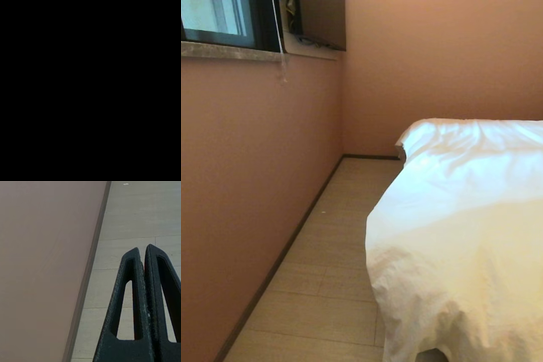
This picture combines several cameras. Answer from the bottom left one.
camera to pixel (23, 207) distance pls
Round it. 60cm
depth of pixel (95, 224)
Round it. 120cm
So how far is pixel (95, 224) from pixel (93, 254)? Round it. 14cm
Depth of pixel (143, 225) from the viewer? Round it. 125cm
